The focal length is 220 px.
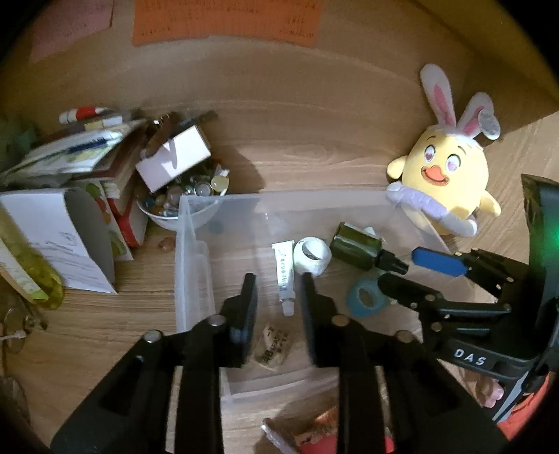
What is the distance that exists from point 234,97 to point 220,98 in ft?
0.06

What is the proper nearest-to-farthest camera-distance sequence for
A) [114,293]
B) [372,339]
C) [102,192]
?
[372,339] < [102,192] < [114,293]

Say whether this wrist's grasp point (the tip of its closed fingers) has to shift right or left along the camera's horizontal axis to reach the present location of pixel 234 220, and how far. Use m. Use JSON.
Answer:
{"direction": "left", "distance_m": 0.042}

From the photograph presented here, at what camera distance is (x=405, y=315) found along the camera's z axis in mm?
201

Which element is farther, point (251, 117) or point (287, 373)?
point (251, 117)

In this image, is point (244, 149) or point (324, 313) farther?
point (244, 149)

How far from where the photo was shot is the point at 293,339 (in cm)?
17.5

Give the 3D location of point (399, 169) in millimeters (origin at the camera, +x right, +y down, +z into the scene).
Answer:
(211, -100, 327)

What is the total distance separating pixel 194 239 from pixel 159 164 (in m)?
0.08

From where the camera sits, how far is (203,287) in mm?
182

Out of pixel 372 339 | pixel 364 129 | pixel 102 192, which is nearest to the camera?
pixel 372 339

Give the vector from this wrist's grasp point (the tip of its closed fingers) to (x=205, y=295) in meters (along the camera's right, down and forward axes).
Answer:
(-0.066, 0.028, 0.050)

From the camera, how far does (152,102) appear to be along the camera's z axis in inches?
7.29

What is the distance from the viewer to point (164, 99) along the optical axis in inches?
7.43

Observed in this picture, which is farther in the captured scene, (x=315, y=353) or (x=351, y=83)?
(x=351, y=83)

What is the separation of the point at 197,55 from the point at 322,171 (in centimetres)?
24.6

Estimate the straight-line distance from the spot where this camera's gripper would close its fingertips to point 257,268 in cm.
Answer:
9.6

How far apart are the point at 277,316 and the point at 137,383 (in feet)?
0.51

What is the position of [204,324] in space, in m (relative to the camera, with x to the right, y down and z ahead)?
(-0.029, 0.039, 0.074)

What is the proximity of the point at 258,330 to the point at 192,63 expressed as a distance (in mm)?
281

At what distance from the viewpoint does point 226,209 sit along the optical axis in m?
0.19

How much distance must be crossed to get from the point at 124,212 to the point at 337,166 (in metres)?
0.30

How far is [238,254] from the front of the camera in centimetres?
23.0

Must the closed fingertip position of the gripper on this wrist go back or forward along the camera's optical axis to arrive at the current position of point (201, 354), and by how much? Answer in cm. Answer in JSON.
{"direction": "back", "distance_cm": 7.2}

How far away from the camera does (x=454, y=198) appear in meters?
0.23

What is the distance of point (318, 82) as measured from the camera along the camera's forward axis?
22.1 cm

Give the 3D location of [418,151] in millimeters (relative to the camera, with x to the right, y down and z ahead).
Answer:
(224, -121, 280)
